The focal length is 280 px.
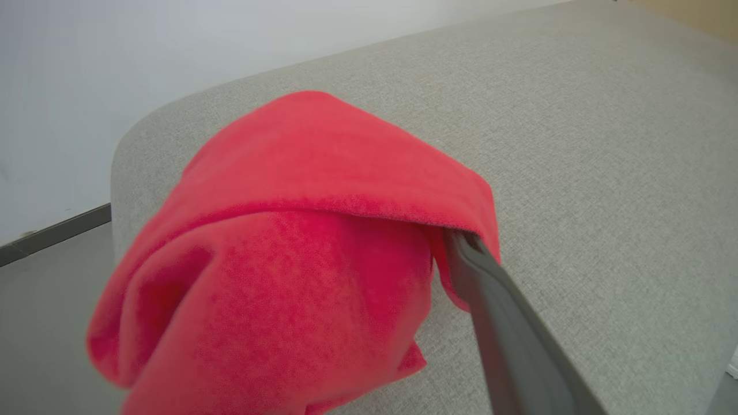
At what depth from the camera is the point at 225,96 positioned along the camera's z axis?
0.29 m

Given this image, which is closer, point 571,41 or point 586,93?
point 586,93

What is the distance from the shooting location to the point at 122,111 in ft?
1.69

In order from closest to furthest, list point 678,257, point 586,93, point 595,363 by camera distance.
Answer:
point 595,363
point 678,257
point 586,93

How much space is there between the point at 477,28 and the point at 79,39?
584 millimetres

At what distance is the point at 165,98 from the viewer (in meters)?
0.54

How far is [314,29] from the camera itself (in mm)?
566

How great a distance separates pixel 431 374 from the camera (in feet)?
0.50

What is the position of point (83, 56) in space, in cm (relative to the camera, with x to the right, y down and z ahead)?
(-44.9, -23.1, 42.2)

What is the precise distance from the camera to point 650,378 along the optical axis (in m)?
0.15

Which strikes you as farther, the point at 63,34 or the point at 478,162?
the point at 63,34

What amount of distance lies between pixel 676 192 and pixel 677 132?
97 mm

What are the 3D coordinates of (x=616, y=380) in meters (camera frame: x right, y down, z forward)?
(0.138, 0.099, 0.154)

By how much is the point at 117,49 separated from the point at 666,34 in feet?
2.87

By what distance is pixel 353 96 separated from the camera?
0.28 metres

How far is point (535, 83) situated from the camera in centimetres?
31.3

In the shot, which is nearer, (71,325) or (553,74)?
(553,74)

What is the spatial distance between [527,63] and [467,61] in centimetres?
7.3

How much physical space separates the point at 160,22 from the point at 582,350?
0.65 metres

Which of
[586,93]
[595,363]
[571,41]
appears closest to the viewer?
[595,363]

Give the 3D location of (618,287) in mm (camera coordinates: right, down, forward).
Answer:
(164, 55, 185)

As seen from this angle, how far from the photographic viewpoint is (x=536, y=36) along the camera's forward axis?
1.260 feet

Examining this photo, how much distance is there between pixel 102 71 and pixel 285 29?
1.035 ft
